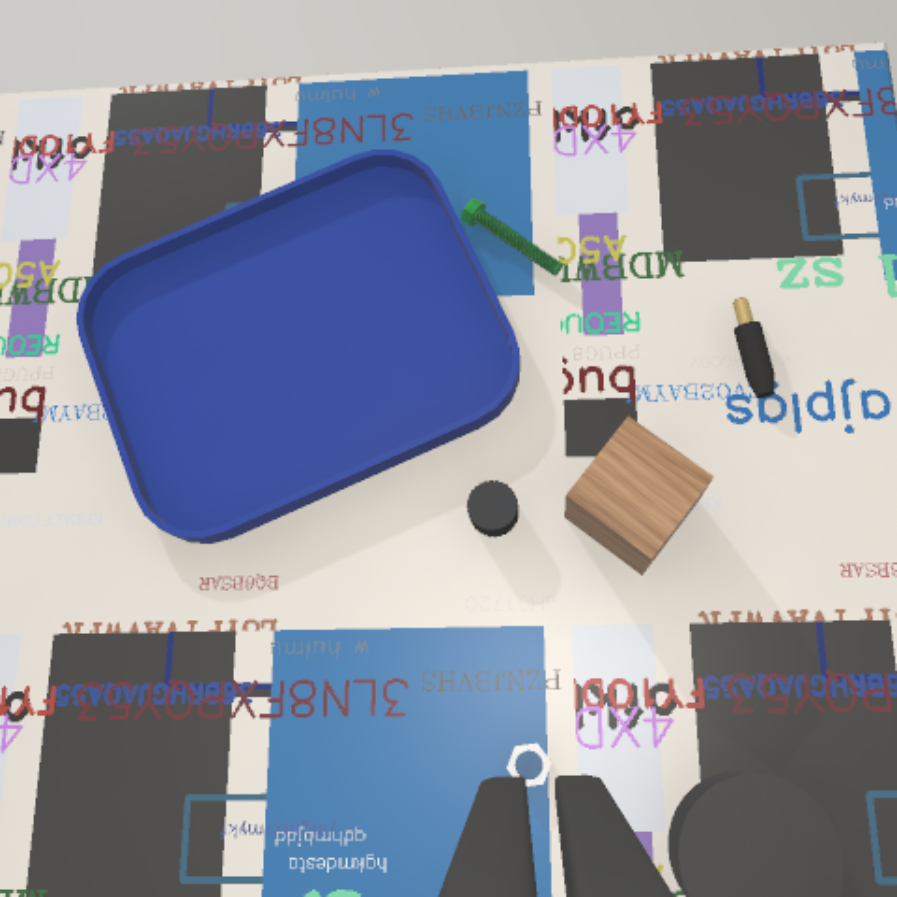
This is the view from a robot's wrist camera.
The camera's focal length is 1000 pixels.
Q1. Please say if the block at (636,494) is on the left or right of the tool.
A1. right

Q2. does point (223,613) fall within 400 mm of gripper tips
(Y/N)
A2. Y

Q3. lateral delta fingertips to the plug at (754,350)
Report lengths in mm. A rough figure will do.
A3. right 95 mm

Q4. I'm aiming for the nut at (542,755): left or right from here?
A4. right

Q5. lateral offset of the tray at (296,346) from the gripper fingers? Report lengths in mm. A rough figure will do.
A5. left 71 mm

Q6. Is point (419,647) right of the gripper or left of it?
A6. left

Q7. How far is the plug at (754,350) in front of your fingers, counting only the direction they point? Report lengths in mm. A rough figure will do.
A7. roughly 227 mm

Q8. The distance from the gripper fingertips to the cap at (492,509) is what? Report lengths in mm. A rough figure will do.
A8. roughly 205 mm

